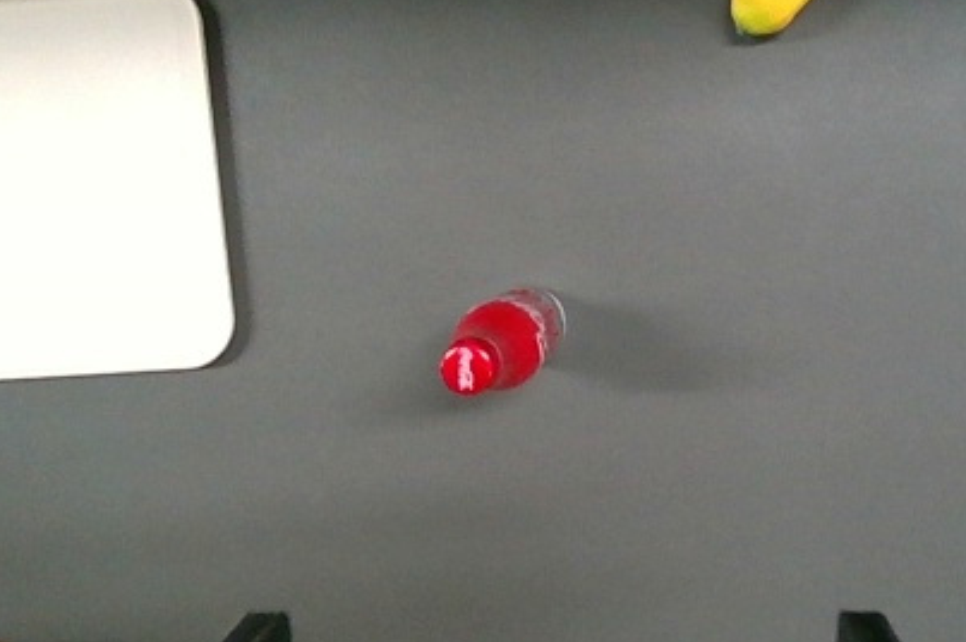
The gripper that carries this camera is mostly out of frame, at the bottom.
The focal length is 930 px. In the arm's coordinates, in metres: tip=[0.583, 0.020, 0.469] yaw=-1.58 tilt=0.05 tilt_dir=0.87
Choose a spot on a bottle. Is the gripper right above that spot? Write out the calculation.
Bottle: pixel (502, 336)
Spot straight below the gripper: (631, 324)
Offset right in the image ~ -0.064 m
Offset up in the image ~ 0.010 m
Image right, in the arm's axes = (cos(yaw), sin(yaw)) = (cos(-1.58), sin(-1.58)) = (-0.009, -1.000)
Image up, in the arm's axes = (-sin(yaw), cos(yaw)) = (1.000, -0.009)
Move = offset right * image right + offset up * image up = -0.064 * (-0.009, -1.000) + 0.010 * (1.000, -0.009) = (0.011, 0.064) m
Goal = tip + move = (0.583, 0.020) + (0.011, 0.064) = (0.594, 0.084) m
Length of the move = sqrt(0.011**2 + 0.064**2) = 0.065 m
Lined up (within 0.02 m)? 0.065 >= 0.02, so no
